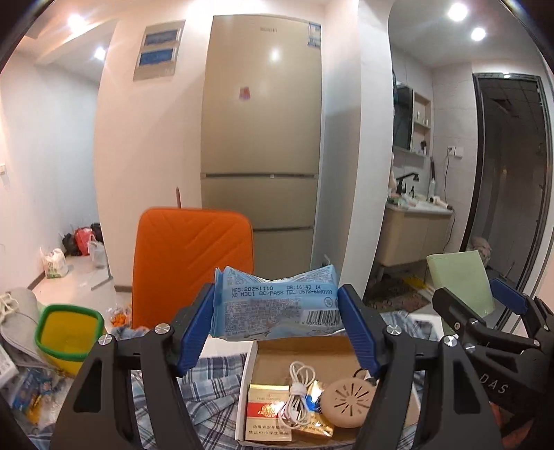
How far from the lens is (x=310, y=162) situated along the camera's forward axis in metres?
0.888

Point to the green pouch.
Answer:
[461,280]

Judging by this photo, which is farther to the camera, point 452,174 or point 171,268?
point 452,174

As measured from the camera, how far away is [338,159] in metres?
1.205

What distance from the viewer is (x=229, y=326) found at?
3.94 inches

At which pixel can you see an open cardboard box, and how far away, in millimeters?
(305, 350), 313 millimeters

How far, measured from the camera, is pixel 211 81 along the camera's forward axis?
68.1 cm

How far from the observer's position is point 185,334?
0.072 meters

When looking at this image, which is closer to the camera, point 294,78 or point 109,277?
point 294,78

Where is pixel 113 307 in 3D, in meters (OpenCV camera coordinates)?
(-1.269, 0.598, 1.224)

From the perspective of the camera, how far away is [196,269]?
512 millimetres

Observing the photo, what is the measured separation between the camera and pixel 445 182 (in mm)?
1455

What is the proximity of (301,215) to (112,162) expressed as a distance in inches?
51.85

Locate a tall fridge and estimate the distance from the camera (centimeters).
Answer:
[263,138], 81.4 centimeters

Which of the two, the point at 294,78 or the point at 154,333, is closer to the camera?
the point at 154,333

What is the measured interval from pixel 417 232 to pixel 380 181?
0.526m

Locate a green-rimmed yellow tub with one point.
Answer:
(69,332)

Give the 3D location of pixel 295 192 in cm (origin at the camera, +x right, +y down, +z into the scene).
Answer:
(8.6, -16.7, 92.3)

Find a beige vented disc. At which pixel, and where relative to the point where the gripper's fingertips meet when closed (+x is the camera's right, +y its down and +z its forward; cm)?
(348, 402), offset (9.3, 18.5, 6.5)

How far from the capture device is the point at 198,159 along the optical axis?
1.241 metres

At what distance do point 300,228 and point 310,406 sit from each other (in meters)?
0.822

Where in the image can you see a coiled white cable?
(298, 395)

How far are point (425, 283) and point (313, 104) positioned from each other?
6.410ft
